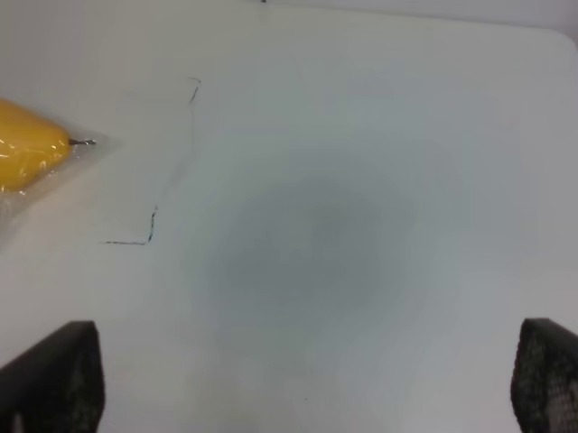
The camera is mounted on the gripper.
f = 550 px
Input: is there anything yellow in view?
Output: yes, there's something yellow at the left edge.
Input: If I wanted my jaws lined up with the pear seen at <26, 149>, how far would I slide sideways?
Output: 0.215 metres to the left
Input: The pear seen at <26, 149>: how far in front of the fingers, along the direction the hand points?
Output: 0.364 metres
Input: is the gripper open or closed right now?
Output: the gripper is open.
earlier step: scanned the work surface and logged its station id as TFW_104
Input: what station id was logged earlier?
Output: it was TFW_104
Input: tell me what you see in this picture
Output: a mostly bare white surface with a few thin dark marks, a yellow pear-like item with a dark stem in clear plastic at the left edge, and two dark gripper fingers in the bottom corners.
